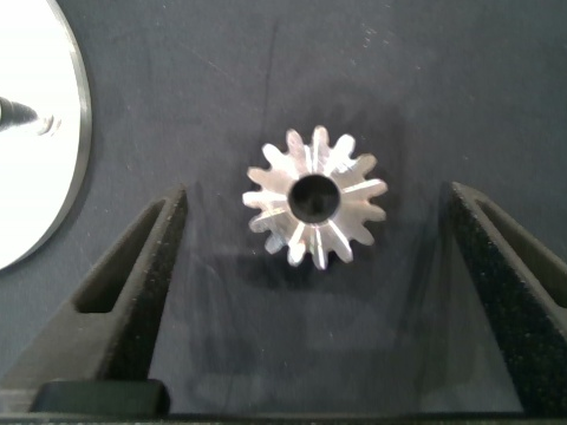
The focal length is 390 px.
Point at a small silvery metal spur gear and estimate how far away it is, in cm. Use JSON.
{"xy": [336, 210], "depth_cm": 11.8}
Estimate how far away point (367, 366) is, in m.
0.146
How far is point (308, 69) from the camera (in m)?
0.129
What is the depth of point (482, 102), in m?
0.125
